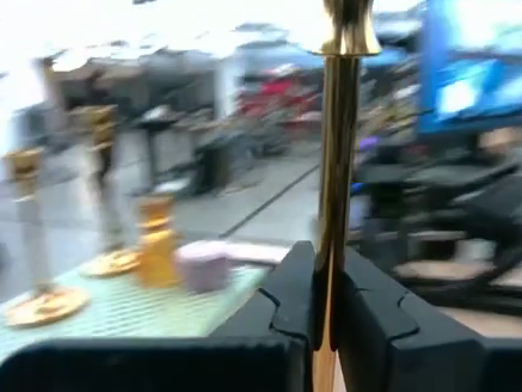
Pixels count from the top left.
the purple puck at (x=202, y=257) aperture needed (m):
0.051
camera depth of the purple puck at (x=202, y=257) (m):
0.395
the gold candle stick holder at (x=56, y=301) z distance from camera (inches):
15.0
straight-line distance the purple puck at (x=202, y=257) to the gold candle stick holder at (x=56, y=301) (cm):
14.9
